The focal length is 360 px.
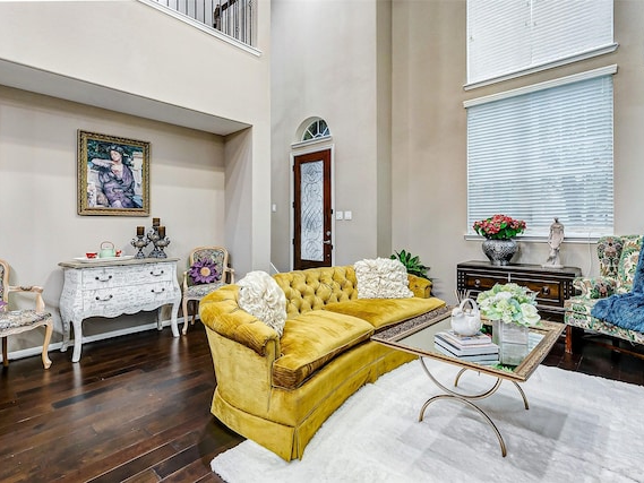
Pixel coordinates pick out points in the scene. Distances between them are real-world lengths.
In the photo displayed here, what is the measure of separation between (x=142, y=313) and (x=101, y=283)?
92 cm

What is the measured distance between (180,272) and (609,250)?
4776 millimetres

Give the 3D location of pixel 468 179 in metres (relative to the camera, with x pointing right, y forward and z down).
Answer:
(1.94, 4.74, -0.83)

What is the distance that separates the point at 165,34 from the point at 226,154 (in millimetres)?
1586

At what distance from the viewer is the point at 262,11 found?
4.48m

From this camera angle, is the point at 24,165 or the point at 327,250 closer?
the point at 24,165

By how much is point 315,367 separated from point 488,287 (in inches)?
114

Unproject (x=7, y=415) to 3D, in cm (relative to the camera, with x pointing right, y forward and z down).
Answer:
(-203, 230, 113)

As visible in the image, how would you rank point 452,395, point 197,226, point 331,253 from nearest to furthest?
1. point 452,395
2. point 197,226
3. point 331,253

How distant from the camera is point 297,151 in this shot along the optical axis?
20.6ft

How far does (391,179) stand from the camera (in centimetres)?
541

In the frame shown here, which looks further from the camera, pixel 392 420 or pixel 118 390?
pixel 118 390

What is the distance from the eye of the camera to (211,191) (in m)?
4.80

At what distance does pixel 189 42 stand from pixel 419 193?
344cm

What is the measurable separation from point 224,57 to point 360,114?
2124 mm

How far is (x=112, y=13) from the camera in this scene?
3.25 meters

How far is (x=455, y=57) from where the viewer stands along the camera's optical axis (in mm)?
4835

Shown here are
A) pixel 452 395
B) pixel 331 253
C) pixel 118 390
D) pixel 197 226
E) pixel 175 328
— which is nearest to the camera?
pixel 452 395

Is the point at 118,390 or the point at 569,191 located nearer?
the point at 118,390

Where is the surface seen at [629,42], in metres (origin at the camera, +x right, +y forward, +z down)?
(3.12, 3.62, -2.02)

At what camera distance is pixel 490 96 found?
4480 mm

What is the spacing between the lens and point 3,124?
3258 millimetres

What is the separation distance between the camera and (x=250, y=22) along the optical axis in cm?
455
